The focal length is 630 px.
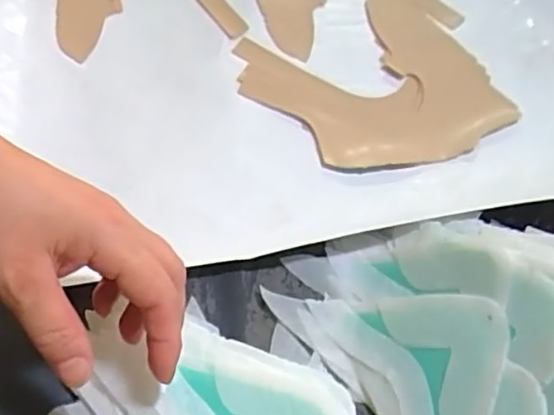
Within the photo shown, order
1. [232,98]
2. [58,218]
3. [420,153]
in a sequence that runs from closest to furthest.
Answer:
[58,218] < [420,153] < [232,98]

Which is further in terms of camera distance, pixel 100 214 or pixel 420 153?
pixel 420 153

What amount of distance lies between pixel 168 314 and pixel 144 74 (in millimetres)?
282

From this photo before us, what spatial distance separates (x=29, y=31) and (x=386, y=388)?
42.1 centimetres

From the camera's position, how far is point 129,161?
48.5 centimetres

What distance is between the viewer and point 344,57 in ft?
1.705

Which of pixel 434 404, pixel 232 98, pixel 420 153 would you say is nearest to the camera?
pixel 434 404

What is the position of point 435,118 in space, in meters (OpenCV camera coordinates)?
(0.117, -0.065, 0.472)

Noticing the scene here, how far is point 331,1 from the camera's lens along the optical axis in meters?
0.554

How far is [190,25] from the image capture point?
0.549 meters

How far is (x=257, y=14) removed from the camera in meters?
0.545

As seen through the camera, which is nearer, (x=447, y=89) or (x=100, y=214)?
(x=100, y=214)

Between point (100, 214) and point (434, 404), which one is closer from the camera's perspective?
point (100, 214)

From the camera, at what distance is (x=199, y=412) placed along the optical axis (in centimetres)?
33.2

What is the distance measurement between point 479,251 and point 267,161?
17.5 centimetres

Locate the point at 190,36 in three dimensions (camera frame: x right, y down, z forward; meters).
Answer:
(-0.072, -0.142, 0.540)

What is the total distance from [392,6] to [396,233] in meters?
0.235

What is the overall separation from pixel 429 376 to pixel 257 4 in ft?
1.154

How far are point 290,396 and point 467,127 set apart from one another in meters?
0.235

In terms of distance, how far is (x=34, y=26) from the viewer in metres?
0.554

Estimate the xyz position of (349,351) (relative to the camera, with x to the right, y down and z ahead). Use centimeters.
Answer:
(4.4, 8.8, 38.0)

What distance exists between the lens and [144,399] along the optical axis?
0.339m

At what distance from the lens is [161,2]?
0.570 meters
